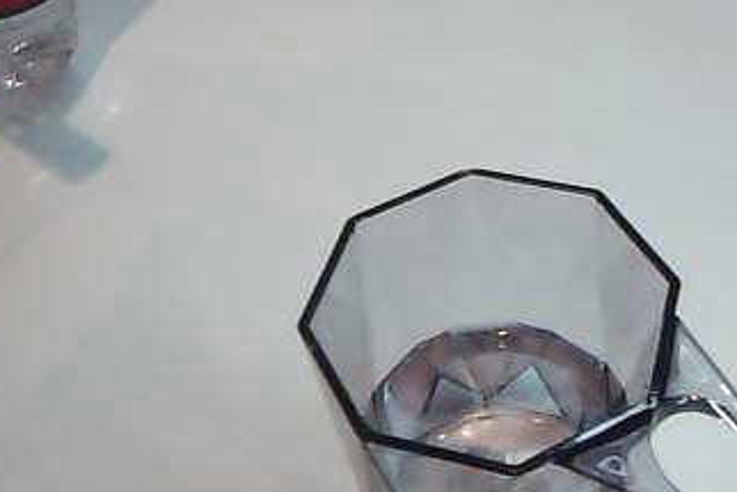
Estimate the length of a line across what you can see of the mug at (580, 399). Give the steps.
Real size ~ 7.8 cm
Endpoints: (365, 490), (701, 349)
Size in the image = sqrt((701 - 365)**2 + (490 - 349)**2) = 364 px
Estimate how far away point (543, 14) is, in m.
0.44
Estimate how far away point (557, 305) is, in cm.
26.1
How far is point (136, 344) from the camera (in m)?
0.34
